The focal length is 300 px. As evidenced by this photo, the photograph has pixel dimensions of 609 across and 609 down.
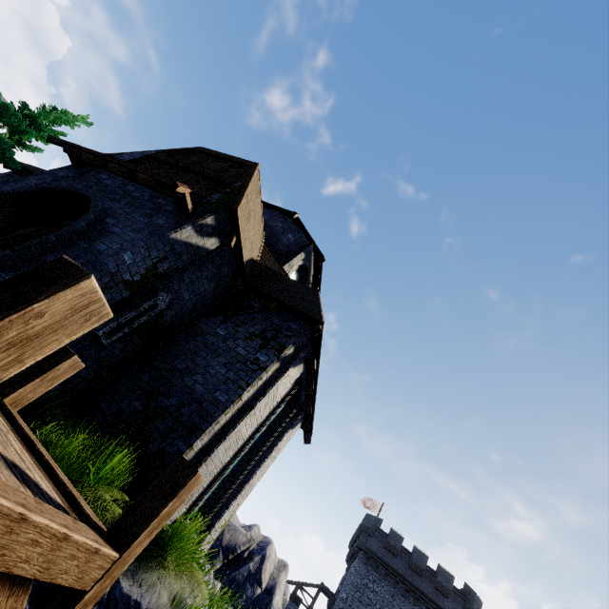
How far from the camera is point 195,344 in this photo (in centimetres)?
862

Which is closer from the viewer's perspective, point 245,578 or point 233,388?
point 233,388

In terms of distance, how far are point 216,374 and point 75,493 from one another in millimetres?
4312

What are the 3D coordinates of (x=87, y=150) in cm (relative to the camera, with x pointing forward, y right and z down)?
(904, -645, -456)

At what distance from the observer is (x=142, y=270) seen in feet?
22.9

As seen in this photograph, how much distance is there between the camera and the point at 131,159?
1089 centimetres

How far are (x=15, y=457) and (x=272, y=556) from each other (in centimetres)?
1233

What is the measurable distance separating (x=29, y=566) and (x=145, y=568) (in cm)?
276

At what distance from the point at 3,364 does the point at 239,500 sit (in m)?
10.5

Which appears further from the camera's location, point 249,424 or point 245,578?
point 245,578

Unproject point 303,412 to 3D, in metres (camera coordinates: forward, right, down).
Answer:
(11.98, -0.06, 4.25)

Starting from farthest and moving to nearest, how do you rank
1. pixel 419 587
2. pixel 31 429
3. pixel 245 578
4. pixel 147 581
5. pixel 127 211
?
1. pixel 419 587
2. pixel 245 578
3. pixel 127 211
4. pixel 31 429
5. pixel 147 581

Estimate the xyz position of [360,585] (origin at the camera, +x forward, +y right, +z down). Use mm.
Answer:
(28953, 5293, 26736)

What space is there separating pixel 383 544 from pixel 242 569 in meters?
27.2

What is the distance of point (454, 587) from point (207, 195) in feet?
130

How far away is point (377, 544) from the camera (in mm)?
30891

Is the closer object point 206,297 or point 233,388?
point 233,388

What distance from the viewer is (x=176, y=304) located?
855cm

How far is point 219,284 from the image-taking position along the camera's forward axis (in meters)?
9.67

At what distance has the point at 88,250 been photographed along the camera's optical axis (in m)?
6.55

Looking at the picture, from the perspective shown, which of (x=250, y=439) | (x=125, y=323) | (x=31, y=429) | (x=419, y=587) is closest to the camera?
(x=31, y=429)

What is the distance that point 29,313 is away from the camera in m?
1.56

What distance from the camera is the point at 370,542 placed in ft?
102
